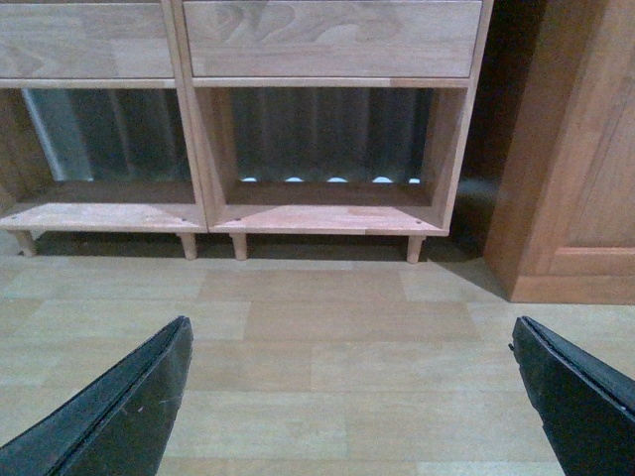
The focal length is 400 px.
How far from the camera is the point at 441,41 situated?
0.76 m

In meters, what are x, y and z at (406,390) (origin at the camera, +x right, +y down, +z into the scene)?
(0.162, 0.270, 0.718)

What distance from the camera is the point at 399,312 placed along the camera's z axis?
89.1 cm

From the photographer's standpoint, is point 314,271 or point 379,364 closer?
point 379,364

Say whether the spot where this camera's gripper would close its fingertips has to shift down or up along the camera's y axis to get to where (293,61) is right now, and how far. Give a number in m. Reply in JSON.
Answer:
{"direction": "up", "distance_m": 0.386}

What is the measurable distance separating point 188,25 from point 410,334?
2.525ft

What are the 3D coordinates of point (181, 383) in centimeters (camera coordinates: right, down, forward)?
(-3.3, 3.4, 9.5)

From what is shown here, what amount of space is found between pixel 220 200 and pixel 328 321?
433 mm

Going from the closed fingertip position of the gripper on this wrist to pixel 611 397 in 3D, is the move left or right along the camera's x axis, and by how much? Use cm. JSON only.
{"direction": "right", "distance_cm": 4.6}

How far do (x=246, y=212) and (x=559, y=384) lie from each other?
3.290ft

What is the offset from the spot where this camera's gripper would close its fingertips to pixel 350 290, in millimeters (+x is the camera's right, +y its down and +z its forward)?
(72, 92, 854)

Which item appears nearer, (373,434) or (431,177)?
(373,434)

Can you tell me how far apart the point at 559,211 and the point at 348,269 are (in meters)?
0.49

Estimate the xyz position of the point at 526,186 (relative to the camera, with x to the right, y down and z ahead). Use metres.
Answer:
(0.449, -0.120, 0.844)

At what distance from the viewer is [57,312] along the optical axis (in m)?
0.87

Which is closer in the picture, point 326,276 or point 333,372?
point 333,372

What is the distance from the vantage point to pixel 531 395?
3.71 inches

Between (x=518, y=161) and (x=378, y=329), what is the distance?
0.48 metres

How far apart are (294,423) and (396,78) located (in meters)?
0.68

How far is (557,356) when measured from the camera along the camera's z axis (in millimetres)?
84

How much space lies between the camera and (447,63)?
0.79m

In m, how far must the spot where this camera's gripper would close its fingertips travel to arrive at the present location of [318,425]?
0.62

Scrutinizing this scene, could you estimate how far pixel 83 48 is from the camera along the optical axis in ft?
2.58

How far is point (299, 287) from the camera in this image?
0.96m

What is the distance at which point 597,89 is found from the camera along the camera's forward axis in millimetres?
696
